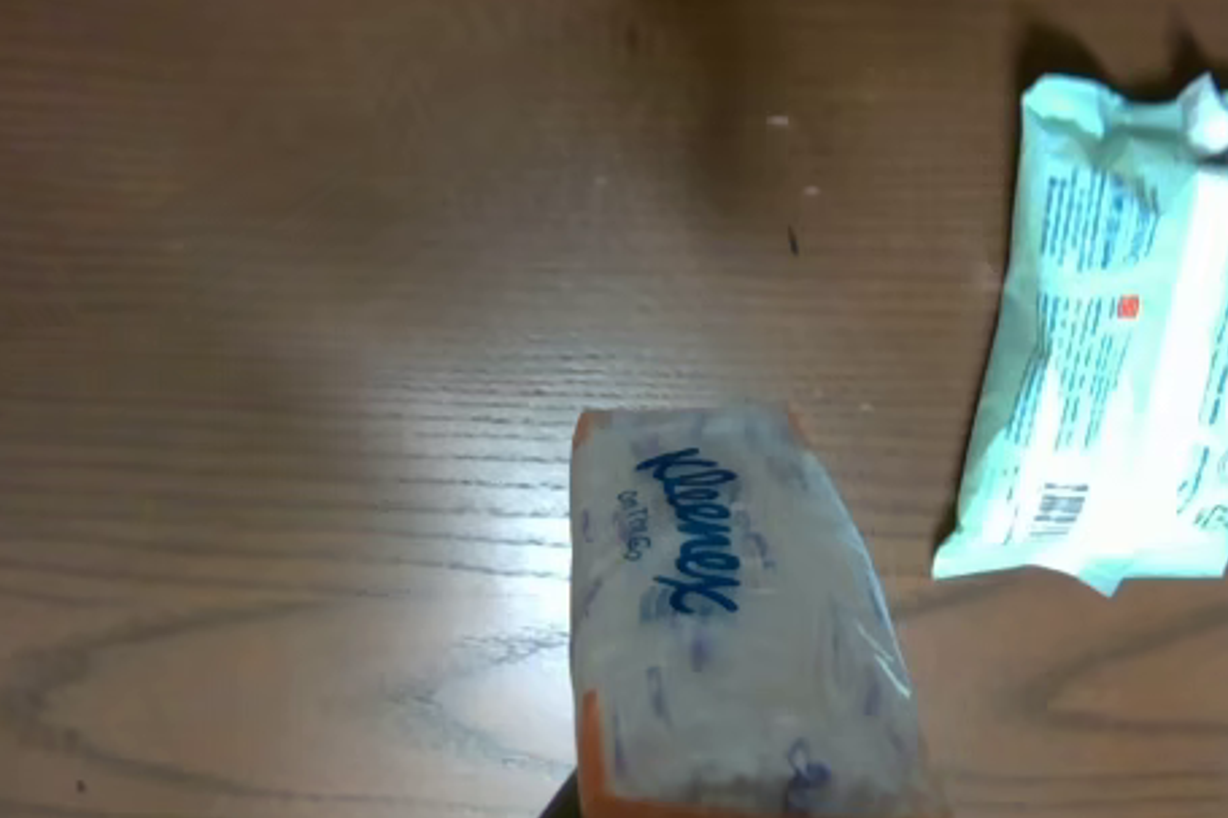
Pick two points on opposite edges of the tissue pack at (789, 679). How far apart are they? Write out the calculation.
Physical span ≈ 2.6 cm
Opposite edges: (574, 686), (908, 676)
Span in pixels = √((908 − 574)² + (686 − 676)²) = 334 px
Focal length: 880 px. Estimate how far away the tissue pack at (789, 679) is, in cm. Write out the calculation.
Depth = focal length × physical span ÷ span in pixels = 880 × 2.6 ÷ 334 = 6.9 cm
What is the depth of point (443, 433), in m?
0.230
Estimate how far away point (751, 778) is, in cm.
6.0
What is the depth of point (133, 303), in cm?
21.0
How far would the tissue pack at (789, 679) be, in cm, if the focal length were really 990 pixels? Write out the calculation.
Depth = focal length × physical span ÷ span in pixels = 990 × 2.6 ÷ 334 = 7.7 cm
